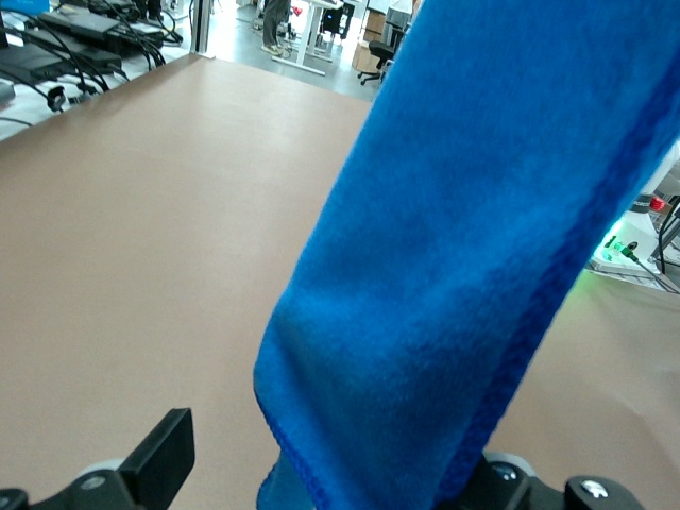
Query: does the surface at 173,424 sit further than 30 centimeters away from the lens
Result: No
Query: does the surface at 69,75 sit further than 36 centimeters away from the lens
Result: Yes
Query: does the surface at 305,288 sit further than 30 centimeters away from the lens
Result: No
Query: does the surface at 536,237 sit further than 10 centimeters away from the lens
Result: No
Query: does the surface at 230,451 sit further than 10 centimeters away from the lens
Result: Yes
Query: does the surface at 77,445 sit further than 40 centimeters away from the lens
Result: No
